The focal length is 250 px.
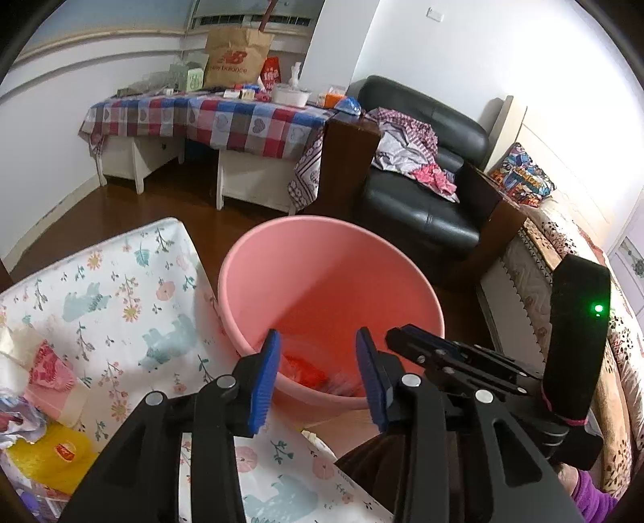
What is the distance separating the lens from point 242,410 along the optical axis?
0.067 meters

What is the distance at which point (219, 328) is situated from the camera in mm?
200

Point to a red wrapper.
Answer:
(302, 368)

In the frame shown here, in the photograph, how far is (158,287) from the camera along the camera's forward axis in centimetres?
21.2

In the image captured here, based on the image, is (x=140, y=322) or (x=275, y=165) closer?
(x=140, y=322)

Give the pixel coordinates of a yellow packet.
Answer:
(56, 455)

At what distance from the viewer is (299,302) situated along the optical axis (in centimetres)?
38.6

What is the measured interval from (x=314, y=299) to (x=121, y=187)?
143.1 cm

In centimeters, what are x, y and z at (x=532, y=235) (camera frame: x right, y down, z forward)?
(93.8, -17.0, 78.8)

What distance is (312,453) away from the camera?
151mm

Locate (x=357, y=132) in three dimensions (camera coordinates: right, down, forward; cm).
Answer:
(12.3, -46.2, 71.8)

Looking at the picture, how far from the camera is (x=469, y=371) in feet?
0.368

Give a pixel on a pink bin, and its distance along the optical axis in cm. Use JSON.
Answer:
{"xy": [322, 219], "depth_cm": 29.8}

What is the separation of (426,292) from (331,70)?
1.368 meters

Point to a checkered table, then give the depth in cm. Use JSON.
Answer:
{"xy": [225, 117], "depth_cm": 74.2}

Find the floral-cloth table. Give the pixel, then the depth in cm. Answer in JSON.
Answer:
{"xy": [120, 290], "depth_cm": 19.4}

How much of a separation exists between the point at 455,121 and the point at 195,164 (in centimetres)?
159.8

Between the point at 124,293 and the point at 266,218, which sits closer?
the point at 124,293

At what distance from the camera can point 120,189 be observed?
101.8 cm

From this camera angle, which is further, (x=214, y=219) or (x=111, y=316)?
(x=214, y=219)

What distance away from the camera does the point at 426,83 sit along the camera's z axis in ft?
3.419

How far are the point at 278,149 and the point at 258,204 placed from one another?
398 mm

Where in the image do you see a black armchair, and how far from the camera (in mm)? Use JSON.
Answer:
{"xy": [418, 201], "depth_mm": 878}
